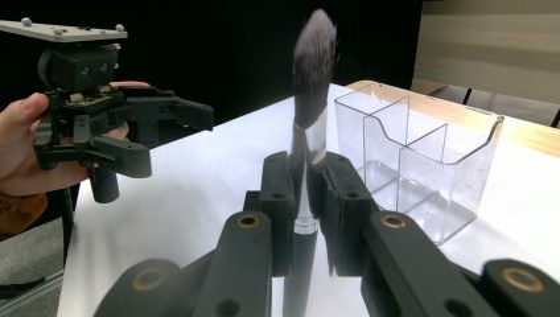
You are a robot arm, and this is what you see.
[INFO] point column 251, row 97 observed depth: 87.6 cm
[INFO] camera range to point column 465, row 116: 23.2 cm
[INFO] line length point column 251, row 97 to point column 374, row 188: 65.7 cm
